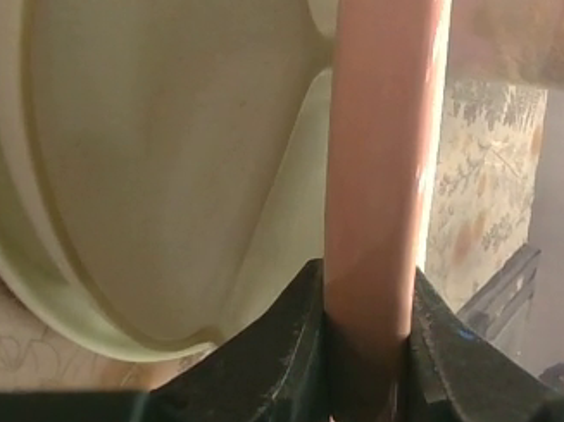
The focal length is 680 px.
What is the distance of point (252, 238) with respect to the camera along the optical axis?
21.4 centimetres

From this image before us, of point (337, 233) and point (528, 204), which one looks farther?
point (528, 204)

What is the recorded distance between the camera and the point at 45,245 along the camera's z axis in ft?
0.541

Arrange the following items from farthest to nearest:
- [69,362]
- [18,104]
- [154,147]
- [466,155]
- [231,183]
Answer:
[466,155] → [69,362] → [231,183] → [154,147] → [18,104]

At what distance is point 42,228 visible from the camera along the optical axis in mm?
155

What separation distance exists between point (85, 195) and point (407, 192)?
0.088 metres

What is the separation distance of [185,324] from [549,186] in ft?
2.183

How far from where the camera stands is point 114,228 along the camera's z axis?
0.543 ft

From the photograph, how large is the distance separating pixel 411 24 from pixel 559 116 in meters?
0.711

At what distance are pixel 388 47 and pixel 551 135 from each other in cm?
71.9

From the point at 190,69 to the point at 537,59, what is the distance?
25.7cm

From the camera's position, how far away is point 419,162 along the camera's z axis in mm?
93

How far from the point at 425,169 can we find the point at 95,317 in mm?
134

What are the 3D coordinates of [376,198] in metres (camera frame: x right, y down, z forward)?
(0.014, -0.002, 0.095)

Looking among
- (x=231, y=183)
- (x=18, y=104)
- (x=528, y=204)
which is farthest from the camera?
(x=528, y=204)

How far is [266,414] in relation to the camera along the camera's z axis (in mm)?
68

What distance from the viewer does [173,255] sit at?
0.602ft

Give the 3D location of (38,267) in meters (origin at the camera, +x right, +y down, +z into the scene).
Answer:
(-0.062, 0.015, 0.185)

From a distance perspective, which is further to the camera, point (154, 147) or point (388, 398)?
point (154, 147)

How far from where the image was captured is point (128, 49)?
0.160 meters

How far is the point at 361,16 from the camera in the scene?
3.47 inches

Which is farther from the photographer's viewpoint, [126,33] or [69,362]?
[69,362]

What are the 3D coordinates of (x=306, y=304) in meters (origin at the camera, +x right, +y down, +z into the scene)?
(0.004, 0.015, 0.113)
